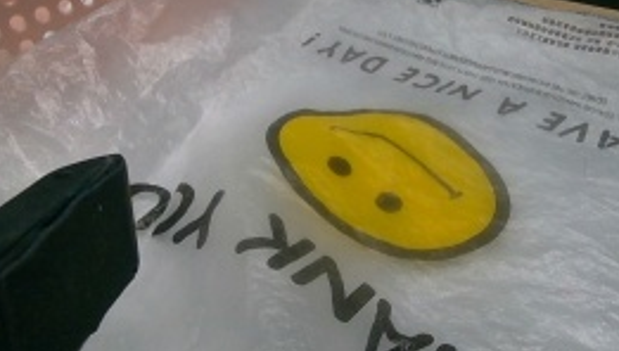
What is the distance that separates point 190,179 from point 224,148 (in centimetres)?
2.7

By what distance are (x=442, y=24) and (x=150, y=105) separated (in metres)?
0.18

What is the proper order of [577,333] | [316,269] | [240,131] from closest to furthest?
1. [577,333]
2. [316,269]
3. [240,131]

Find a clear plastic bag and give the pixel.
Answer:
[387,167]

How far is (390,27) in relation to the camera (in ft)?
1.05

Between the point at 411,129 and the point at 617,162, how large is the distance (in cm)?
9.8

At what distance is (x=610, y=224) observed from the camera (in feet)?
0.68

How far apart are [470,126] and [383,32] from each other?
9.6 centimetres

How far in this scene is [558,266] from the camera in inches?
7.70

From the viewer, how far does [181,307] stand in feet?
0.65

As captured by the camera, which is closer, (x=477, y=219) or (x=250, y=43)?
(x=477, y=219)

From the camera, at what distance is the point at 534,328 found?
0.580ft

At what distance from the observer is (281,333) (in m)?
0.18

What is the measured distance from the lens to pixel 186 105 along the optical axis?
1.014 feet

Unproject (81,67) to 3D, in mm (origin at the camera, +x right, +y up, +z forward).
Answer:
(-129, 62, 301)

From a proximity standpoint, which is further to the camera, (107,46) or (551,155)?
(107,46)

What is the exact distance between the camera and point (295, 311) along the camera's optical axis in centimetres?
19.1

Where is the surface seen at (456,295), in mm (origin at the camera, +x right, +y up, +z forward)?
(55, -44, 190)
